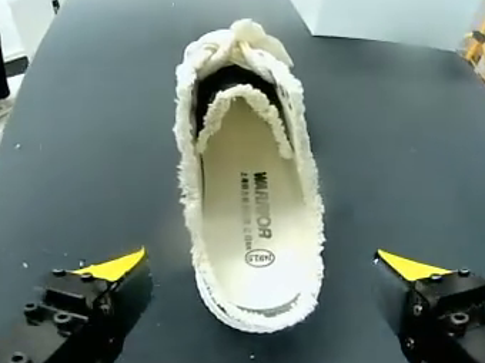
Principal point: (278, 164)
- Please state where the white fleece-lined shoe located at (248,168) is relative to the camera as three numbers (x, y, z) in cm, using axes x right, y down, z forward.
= (-1.1, 1.2, 21.4)
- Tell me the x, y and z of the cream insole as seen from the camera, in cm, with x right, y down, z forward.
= (-0.3, 5.6, 17.7)
